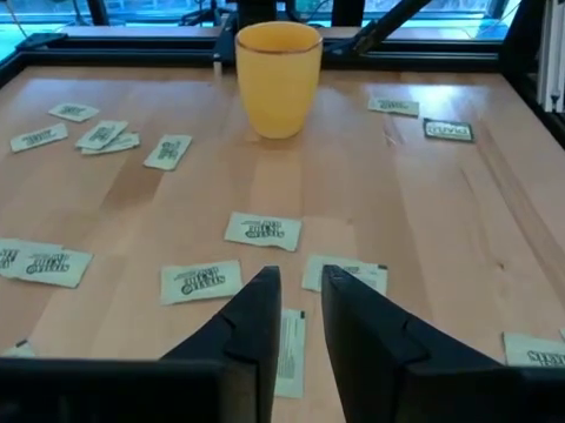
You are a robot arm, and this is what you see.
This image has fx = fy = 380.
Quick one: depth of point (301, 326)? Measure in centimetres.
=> about 26.9cm
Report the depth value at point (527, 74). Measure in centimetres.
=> about 54.2cm
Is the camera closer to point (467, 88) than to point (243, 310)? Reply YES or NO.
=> NO
